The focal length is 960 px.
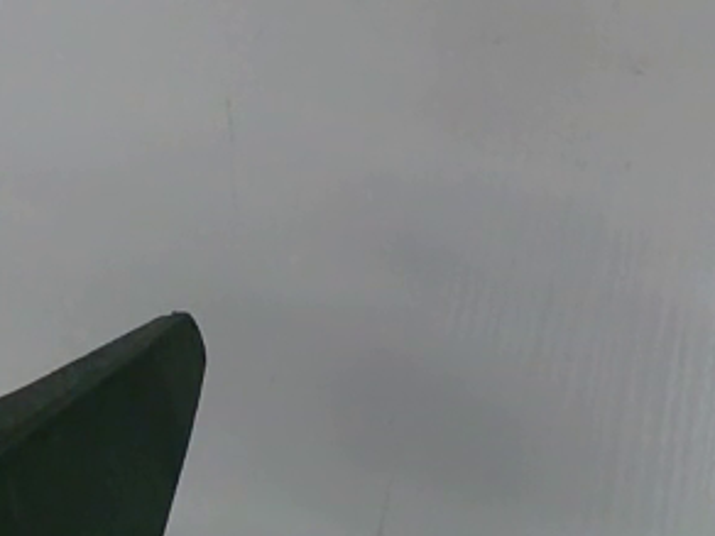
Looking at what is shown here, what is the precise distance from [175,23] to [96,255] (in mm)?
96

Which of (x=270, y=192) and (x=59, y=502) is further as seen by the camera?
(x=270, y=192)

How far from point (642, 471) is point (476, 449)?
0.186ft

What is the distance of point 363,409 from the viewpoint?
1.112 feet

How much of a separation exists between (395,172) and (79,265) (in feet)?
0.429

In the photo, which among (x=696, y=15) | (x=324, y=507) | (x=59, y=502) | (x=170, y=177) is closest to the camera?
(x=59, y=502)

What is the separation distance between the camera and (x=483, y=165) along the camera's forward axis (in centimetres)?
33.3

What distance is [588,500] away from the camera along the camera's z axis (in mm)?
310

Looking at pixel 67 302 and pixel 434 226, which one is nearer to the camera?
pixel 434 226

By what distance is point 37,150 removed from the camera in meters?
0.393

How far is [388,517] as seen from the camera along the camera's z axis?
1.089 ft

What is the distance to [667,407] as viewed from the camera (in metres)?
0.305

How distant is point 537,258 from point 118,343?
213 mm

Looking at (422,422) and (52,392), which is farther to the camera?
(422,422)

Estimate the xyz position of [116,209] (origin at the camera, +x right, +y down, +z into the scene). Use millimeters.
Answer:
(-95, -23, 379)

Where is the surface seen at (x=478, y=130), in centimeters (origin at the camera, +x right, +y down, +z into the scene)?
(4.1, -4.9, 33.5)

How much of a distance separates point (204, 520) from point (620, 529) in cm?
14.9

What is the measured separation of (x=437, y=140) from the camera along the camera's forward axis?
13.38 inches

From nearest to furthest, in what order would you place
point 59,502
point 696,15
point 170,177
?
point 59,502 → point 696,15 → point 170,177

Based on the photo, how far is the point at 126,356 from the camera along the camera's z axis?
12.6 cm

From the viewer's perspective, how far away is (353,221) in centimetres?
34.7

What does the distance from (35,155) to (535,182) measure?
202 mm

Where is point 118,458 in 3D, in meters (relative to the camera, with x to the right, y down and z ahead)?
(-0.030, 0.023, 0.121)
